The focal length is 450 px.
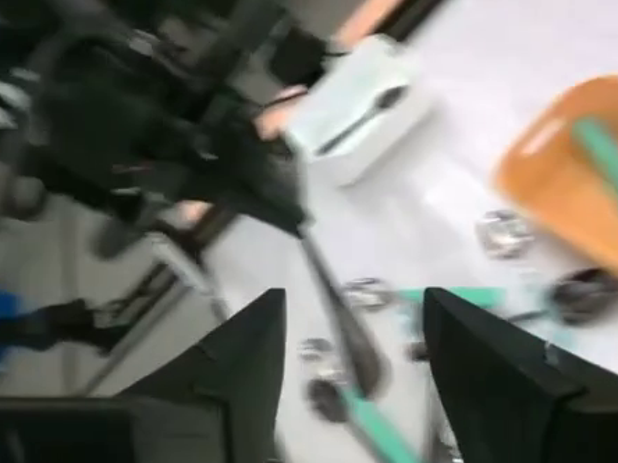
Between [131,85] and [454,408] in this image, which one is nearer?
[454,408]

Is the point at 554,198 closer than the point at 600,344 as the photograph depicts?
No

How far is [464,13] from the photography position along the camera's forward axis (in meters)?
0.68

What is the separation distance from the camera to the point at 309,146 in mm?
705

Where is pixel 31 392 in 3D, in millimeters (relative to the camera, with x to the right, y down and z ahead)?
(-1719, 998, 2769)

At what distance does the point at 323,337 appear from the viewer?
1.848ft

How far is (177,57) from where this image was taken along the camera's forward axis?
0.770ft

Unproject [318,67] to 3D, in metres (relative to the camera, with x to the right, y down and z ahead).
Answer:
(0.014, -0.254, 0.694)

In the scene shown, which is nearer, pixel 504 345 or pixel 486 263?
pixel 504 345

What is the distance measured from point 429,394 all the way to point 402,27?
0.57 meters

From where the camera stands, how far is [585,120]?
443 millimetres

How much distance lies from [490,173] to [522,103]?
0.10 m

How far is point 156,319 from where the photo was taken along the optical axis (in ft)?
2.82

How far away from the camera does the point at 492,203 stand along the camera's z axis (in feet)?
1.68

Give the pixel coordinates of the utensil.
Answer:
[329,295]

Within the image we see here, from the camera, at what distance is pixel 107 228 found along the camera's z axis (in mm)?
270

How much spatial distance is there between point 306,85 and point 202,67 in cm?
50.4

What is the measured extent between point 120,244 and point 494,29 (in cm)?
59.4
